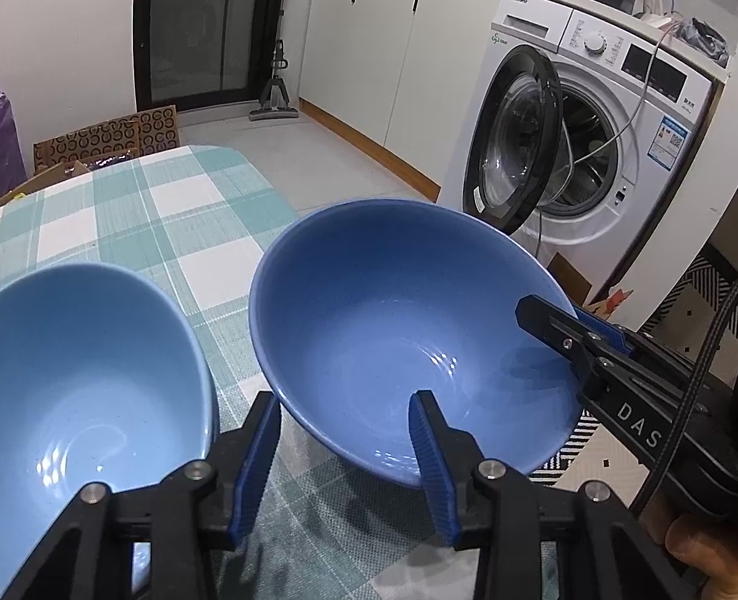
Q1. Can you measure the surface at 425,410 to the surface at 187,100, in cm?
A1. About 198 cm

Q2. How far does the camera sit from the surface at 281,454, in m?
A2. About 0.20 m

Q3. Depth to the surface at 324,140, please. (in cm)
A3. About 163 cm

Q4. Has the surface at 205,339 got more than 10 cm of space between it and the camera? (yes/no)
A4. Yes

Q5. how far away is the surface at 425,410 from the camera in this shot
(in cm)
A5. About 10 cm

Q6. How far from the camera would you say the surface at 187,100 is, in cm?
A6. About 149 cm

